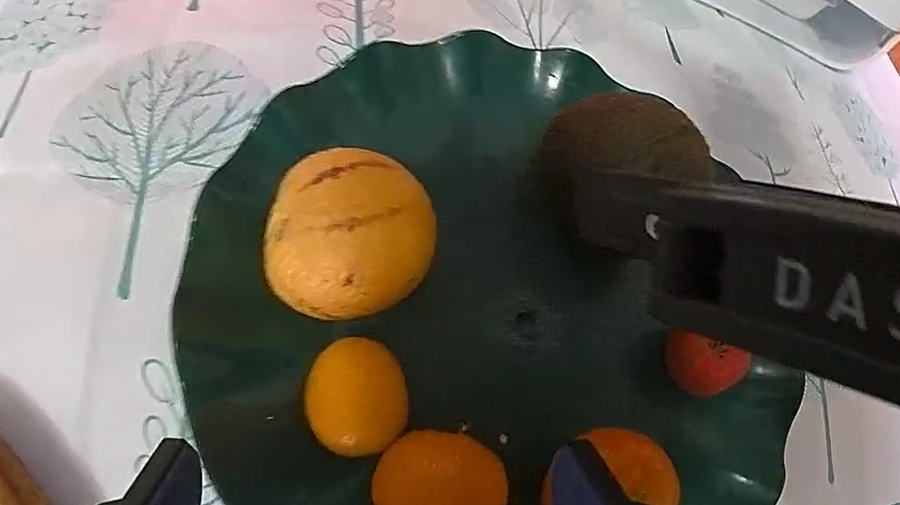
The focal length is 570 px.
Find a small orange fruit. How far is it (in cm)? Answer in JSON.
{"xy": [441, 489], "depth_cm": 14.9}
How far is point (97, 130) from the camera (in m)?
0.22
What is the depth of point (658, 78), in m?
0.26
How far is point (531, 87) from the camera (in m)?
0.23
